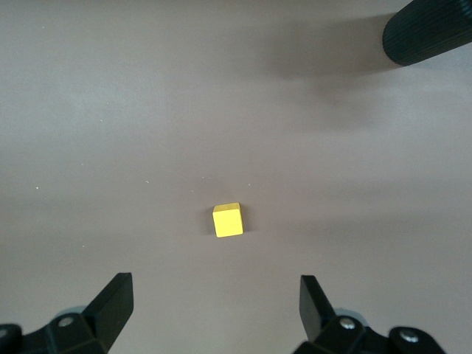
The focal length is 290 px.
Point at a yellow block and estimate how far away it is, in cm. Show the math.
Position in the image: (226, 214)
Edge pixels: (213, 222), (241, 218)
Span in the image = √((241 − 213)² + (222 − 218)²) = 28 px
Actual span ≈ 5.2 cm
Distance from the camera = focal length × actual span / span in the image = 290 × 5.2 / 28 = 53.9 cm
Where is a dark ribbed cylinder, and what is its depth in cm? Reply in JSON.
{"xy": [430, 27], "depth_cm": 39.2}
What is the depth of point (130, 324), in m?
0.61
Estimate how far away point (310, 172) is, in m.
0.56
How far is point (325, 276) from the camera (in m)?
0.59
